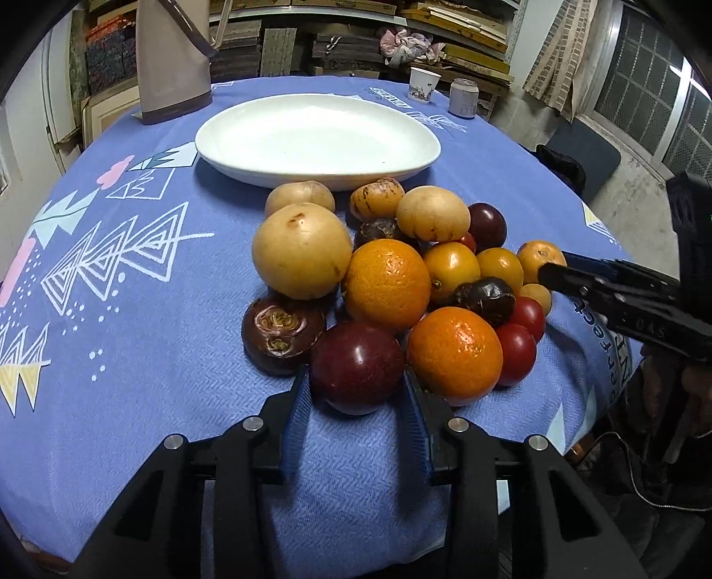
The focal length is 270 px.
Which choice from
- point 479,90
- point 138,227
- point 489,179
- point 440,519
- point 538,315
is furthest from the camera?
point 479,90

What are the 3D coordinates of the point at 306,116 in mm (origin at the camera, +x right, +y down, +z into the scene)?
(-69, -254, 304)

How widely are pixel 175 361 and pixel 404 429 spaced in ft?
0.40

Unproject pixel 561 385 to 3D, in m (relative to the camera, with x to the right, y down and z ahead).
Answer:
(0.133, 0.053, 0.136)

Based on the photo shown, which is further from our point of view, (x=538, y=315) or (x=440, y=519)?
(x=538, y=315)

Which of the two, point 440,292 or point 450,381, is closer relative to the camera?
point 450,381

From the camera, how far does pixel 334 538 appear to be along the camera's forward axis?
3.26 inches

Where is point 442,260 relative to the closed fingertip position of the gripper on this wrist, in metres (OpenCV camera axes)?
(0.048, -0.058, 0.014)

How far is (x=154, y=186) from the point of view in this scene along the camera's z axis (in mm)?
203

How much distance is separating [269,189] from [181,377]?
0.543 feet

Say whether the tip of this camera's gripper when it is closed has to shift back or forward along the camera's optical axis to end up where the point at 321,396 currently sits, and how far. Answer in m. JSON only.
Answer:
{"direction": "back", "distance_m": 0.025}

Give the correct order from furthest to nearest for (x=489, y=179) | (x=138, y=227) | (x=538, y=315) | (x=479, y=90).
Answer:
(x=479, y=90) → (x=489, y=179) → (x=138, y=227) → (x=538, y=315)

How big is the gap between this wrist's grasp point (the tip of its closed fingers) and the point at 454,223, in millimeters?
99

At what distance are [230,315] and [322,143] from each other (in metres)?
0.23

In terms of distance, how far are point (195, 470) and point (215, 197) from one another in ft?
0.69

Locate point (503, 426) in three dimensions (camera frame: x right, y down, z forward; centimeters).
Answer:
(7.8, 6.5, 11.9)

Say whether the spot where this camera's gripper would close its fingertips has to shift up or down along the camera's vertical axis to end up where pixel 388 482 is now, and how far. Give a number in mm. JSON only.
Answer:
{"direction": "down", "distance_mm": 43}

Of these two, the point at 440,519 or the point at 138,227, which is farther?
the point at 138,227

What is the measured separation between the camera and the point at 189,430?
100mm

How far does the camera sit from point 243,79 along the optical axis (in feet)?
1.58

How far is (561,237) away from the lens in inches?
9.90

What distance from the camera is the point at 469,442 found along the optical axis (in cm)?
6.6

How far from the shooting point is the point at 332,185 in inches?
7.13

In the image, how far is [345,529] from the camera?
8.6 cm

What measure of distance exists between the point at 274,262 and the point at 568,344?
203 millimetres

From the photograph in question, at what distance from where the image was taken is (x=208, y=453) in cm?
6.4

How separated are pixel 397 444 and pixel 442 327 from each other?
0.06 m
